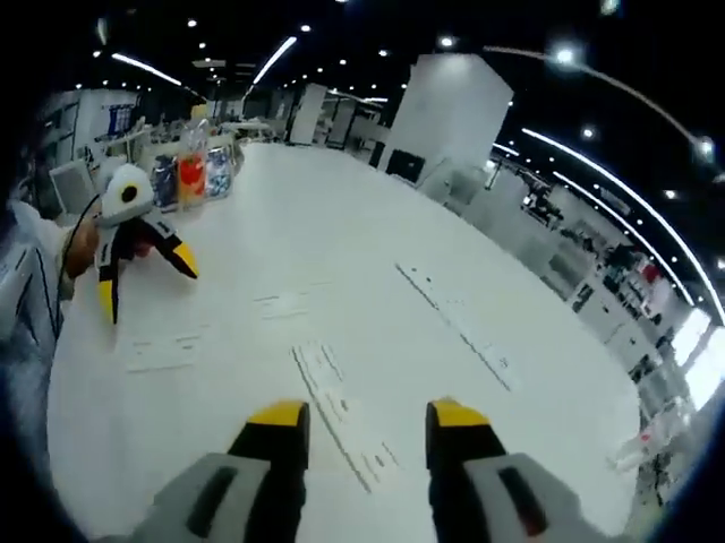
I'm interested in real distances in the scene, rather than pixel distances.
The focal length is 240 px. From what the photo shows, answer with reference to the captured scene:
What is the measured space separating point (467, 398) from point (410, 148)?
303.8cm

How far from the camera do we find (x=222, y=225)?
381mm

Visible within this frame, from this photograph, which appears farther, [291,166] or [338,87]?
[338,87]

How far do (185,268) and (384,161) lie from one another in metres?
3.252

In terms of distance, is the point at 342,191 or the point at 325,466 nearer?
the point at 325,466

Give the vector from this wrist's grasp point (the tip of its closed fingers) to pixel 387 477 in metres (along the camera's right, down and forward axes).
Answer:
(0.008, 0.105, 0.028)

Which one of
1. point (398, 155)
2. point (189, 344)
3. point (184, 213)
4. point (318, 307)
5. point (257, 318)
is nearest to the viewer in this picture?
point (189, 344)

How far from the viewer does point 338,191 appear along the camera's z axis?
71.6 centimetres

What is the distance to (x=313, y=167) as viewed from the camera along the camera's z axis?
36.44 inches

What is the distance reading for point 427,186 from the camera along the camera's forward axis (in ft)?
8.221

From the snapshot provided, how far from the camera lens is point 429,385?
24.9cm

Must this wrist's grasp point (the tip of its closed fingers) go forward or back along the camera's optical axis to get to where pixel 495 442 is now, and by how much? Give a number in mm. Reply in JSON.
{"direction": "back", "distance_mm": 62}

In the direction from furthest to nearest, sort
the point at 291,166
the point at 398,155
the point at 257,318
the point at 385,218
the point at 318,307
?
the point at 398,155, the point at 291,166, the point at 385,218, the point at 318,307, the point at 257,318

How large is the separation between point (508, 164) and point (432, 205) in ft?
14.806

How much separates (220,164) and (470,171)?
236.2 cm

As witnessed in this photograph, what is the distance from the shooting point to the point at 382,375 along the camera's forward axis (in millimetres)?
246

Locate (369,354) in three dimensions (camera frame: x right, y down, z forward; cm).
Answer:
(0.6, 7.5, 26.3)

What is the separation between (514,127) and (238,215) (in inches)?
206.94

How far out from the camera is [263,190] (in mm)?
571

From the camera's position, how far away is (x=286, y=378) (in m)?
0.210

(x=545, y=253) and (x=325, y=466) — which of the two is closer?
(x=325, y=466)

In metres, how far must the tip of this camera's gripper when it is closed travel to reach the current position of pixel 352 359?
0.128

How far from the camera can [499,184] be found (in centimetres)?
187.9

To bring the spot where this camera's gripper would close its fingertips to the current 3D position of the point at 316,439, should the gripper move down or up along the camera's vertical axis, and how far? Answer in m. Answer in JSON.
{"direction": "down", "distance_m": 0.073}

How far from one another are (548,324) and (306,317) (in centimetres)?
55.3

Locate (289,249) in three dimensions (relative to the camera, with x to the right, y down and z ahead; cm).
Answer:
(-12.5, -6.5, 38.2)

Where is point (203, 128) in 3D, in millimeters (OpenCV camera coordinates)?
(-290, -289, 283)
